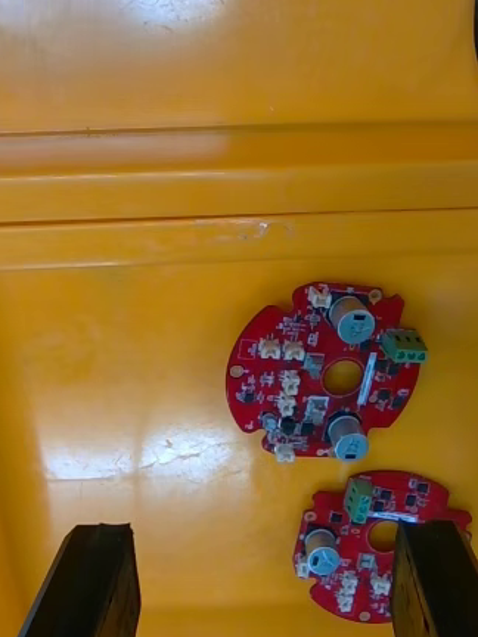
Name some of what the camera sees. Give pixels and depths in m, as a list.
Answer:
- yellow bins (283, 177): 0.177 m
- yellow bin (93, 311): 0.269 m

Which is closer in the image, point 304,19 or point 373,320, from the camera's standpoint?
point 304,19

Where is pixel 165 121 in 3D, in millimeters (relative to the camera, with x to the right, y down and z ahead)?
(-30, -80, 231)

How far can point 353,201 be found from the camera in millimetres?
179

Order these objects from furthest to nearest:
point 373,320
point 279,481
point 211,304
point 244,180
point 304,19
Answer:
point 279,481 → point 211,304 → point 373,320 → point 304,19 → point 244,180

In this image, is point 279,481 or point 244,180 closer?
point 244,180

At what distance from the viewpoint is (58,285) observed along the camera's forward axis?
264mm

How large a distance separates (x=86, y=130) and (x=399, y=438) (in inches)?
8.14

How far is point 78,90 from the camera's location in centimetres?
22.8

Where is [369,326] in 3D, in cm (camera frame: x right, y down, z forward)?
(5.4, 0.3, 24.0)

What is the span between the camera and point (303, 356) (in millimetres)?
259

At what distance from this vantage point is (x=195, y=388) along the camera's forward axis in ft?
0.930

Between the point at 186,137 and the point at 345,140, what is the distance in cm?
6.1

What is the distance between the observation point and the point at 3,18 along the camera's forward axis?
0.712ft

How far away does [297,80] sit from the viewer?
0.730 feet

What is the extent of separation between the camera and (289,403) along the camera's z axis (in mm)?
269

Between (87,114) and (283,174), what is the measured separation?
10.1 cm

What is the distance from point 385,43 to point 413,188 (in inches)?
3.06
